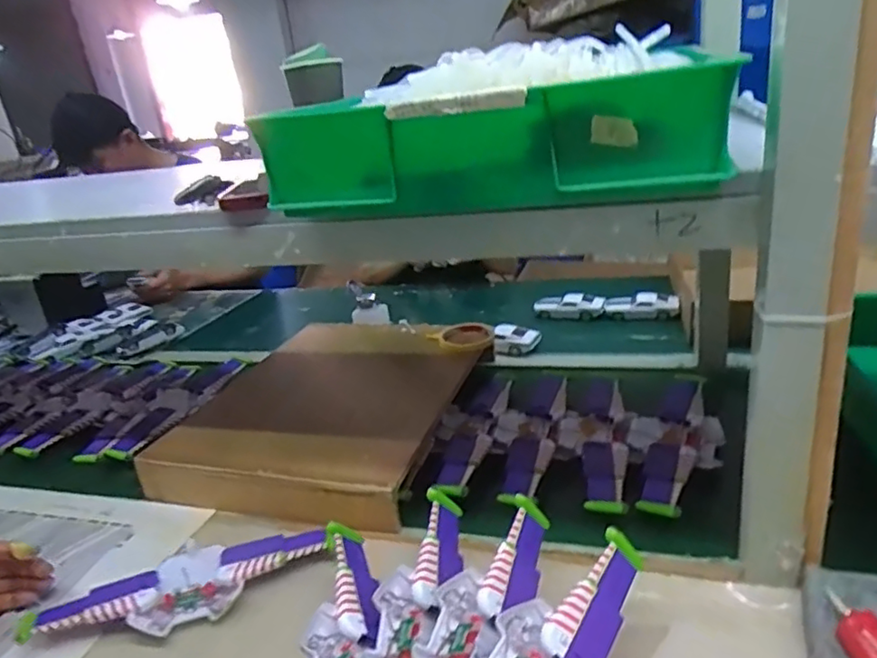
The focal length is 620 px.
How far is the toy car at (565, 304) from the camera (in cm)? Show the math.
Edge pixels: (533, 306), (604, 306)
Actual size: about 13.7 cm
Size in pixels = 604 - 533 = 71 px
Distance from the camera = focal length * actual size / size in pixels = 620 * 13.7 / 71 = 119.6 cm
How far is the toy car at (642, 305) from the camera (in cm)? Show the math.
Edge pixels: (603, 305), (680, 305)
Actual size: about 14.2 cm
Size in pixels = 680 - 603 = 77 px
Distance from the camera = focal length * actual size / size in pixels = 620 * 14.2 / 77 = 114.3 cm
